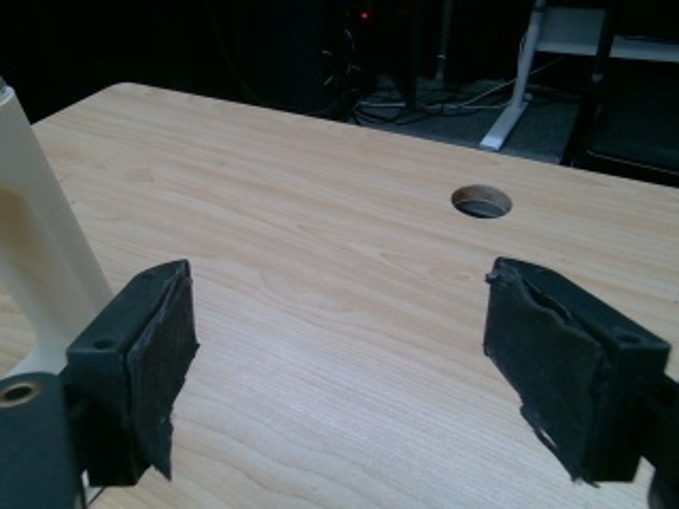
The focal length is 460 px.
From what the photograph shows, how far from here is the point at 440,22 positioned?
205.7cm

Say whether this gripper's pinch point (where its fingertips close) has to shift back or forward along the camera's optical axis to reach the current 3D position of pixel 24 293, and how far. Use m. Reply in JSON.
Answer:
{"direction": "forward", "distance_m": 0.091}

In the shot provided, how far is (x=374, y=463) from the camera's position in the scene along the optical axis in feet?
0.792

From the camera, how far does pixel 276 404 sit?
0.873 ft

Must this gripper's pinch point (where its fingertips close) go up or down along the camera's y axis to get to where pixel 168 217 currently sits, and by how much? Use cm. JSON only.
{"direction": "up", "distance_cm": 4.0}

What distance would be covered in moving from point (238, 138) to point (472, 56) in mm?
1904

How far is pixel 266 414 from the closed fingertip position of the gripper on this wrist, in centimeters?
17.6

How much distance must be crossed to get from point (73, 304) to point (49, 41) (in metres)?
1.432

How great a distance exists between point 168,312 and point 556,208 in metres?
0.386

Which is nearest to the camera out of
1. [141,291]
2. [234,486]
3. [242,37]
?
[141,291]

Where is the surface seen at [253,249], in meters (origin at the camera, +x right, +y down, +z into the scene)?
(-0.070, -0.004, 0.368)

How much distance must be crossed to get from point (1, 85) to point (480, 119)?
1982 millimetres

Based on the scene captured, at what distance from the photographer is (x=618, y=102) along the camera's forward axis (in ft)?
3.549

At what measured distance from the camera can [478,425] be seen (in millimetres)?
258

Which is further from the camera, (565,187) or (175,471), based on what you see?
(565,187)

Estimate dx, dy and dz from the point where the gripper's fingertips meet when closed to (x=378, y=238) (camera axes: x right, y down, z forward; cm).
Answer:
(3.1, -1.9, 26.3)

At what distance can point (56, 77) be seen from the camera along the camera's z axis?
4.278 feet

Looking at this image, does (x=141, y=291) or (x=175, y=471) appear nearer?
(x=141, y=291)

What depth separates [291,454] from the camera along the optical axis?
24.4 centimetres

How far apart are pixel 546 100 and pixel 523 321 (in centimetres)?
222.2

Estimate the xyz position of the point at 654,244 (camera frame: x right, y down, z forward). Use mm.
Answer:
(234, -7, 364)

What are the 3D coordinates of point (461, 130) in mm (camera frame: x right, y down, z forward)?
(478, -493, 1873)

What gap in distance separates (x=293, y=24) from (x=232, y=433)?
1.642m

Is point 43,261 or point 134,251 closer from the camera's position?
point 43,261

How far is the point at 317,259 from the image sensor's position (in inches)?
14.10

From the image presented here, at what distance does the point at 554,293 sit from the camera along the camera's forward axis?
0.280 ft

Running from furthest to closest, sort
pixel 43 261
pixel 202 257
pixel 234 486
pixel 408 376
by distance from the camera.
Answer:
pixel 202 257 → pixel 408 376 → pixel 234 486 → pixel 43 261
